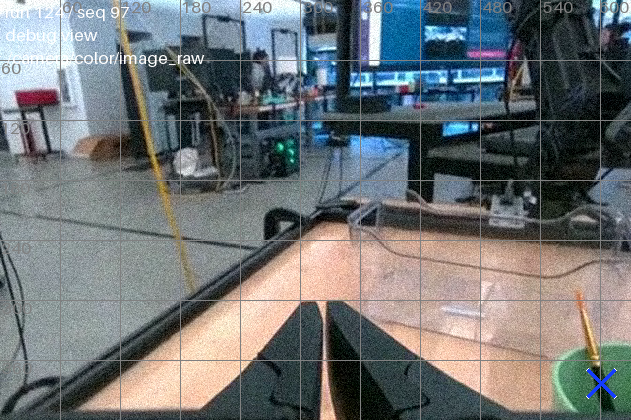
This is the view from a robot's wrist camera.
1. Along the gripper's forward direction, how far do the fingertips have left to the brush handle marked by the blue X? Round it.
6 cm
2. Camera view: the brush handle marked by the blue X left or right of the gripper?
right
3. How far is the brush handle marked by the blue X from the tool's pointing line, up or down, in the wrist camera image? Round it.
down: 7 cm
